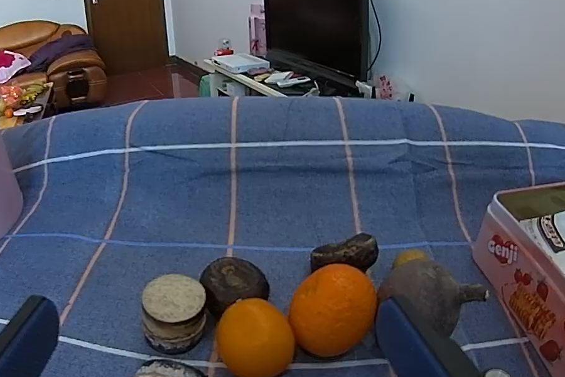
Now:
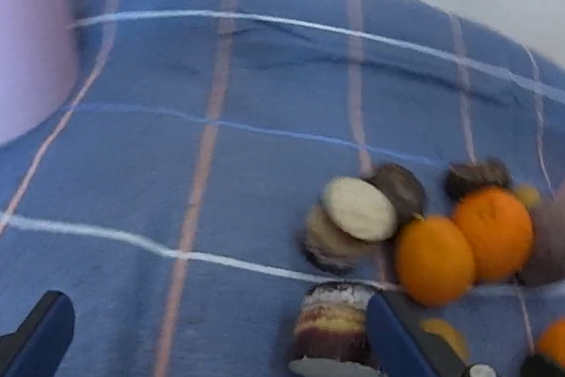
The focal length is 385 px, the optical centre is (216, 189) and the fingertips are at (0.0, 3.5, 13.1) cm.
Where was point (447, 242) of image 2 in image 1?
[259, 321]
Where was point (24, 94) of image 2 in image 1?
out of view
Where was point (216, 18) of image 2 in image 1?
[116, 154]
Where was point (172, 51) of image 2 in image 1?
[87, 186]
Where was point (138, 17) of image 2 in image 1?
[60, 161]
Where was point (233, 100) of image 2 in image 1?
[123, 222]
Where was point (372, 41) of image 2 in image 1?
[249, 148]
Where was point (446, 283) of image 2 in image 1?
[257, 358]
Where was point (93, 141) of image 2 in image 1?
[18, 260]
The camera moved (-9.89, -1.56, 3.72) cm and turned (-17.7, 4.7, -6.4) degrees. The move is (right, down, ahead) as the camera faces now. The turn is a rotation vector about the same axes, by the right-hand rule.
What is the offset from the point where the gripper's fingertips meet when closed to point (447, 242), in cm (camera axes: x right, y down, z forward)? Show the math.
Same point in image 1: (259, 321)
Lens distortion: too large to triangulate
Depth by eye ≈ 14.0 cm
Right of the camera ≈ 9.7 cm
Down from the camera ≈ 2.2 cm
From the fingertips = (right, down, depth) − fingertips = (9.7, 2.2, 14.0) − (0.0, 3.5, 13.1) = (9.7, -1.3, 0.9) cm
Between the fingers? no
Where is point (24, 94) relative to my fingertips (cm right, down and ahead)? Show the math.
Same point in image 1: out of view, so can't triangulate
Depth by eye ≈ 19.7 cm
Right of the camera ≈ -11.1 cm
Down from the camera ≈ -5.4 cm
From the fingertips = (right, down, depth) − fingertips = (-11.1, -5.4, 19.7) − (0.0, 3.5, 13.1) = (-11.1, -8.9, 6.6) cm
Between the fingers? no
